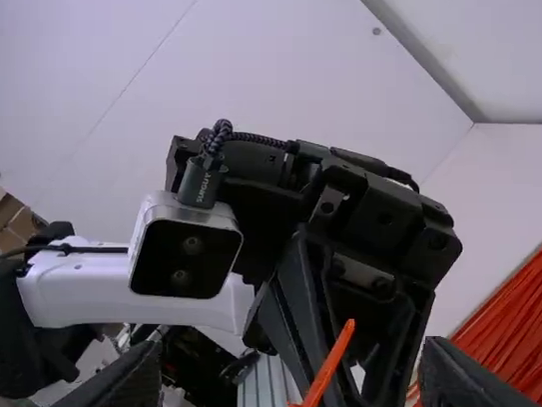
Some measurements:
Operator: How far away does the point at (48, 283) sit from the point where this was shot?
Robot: 29.6 centimetres.
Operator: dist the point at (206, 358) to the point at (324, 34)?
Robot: 187.5 centimetres.
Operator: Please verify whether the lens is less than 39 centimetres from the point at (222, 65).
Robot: No.
